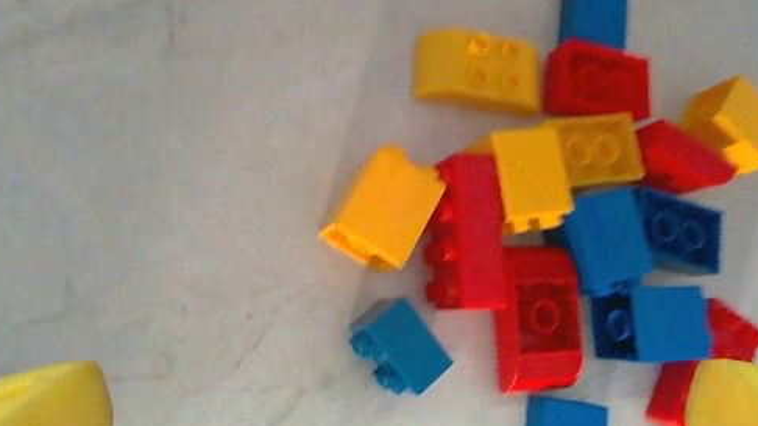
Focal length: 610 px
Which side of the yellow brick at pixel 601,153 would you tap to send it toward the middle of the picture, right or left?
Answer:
Right.
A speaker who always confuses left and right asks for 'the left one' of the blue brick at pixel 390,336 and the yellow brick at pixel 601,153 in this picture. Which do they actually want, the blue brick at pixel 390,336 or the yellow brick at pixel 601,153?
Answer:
The yellow brick.
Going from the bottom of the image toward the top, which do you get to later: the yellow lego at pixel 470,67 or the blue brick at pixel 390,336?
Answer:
The yellow lego.
